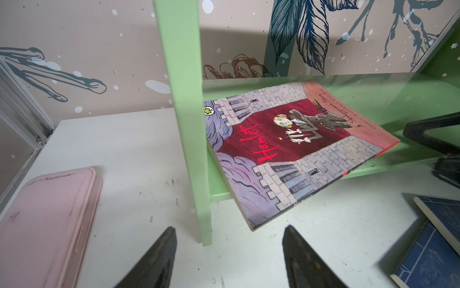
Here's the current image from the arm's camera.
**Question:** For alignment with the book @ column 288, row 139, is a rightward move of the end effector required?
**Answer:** Yes

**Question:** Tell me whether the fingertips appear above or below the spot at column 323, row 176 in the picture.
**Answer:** Below

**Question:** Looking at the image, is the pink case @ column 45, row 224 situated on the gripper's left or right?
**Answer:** left

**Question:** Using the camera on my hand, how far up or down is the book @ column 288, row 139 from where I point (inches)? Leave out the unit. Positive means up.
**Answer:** +0.5

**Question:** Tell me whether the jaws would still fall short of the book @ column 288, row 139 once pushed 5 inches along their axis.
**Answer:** No

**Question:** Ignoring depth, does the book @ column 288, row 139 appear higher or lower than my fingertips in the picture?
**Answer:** Higher

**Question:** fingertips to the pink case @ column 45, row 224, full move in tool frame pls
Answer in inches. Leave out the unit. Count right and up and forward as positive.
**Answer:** -8.7, -3.3, +2.7

